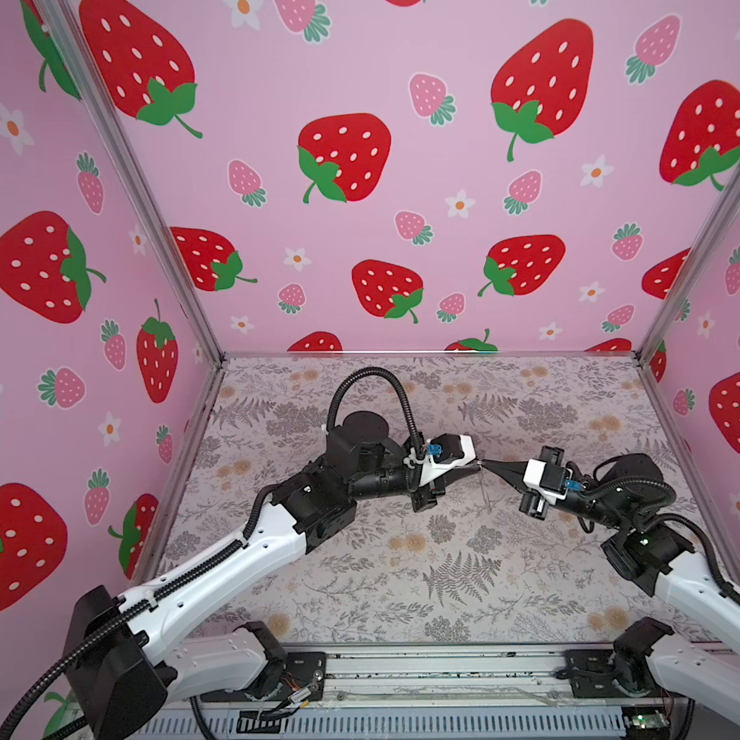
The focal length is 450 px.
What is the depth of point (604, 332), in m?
1.234
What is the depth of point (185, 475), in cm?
102.3
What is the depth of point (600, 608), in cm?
83.0
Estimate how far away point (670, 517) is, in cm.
59.4
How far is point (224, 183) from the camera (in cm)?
91.4
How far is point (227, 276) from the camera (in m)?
1.084
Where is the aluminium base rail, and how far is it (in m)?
(488, 692), 0.746 m
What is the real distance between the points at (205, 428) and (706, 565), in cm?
102.5
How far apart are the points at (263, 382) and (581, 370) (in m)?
0.850
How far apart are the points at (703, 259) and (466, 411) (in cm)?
63.5
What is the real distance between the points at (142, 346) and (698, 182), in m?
1.204
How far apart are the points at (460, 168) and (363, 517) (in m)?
0.740
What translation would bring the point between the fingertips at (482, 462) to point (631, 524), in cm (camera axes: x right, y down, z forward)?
17.1, 6.4, -9.4
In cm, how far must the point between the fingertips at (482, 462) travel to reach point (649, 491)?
21.6
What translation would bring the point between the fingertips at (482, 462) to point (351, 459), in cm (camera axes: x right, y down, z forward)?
-17.5, -2.1, -13.0
